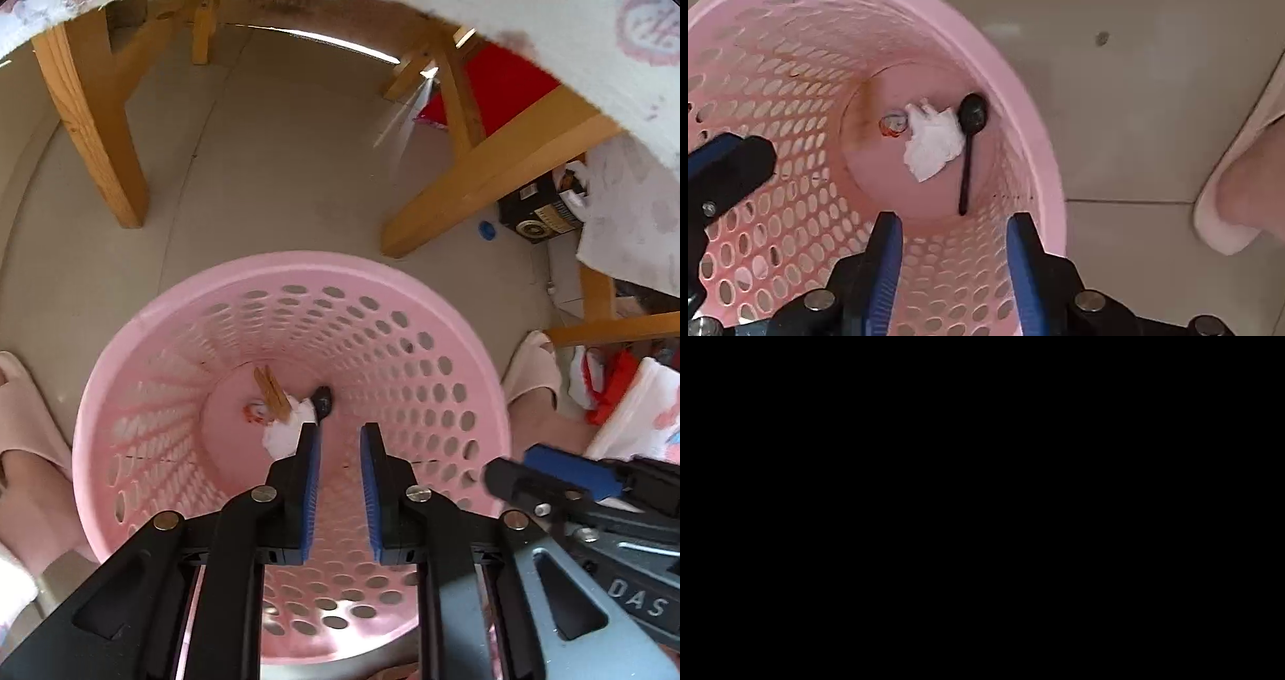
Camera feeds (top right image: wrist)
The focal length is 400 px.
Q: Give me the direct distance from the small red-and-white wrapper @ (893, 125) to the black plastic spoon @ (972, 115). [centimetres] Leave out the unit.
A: 7.4
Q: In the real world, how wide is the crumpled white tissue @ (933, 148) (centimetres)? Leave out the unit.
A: 5.2
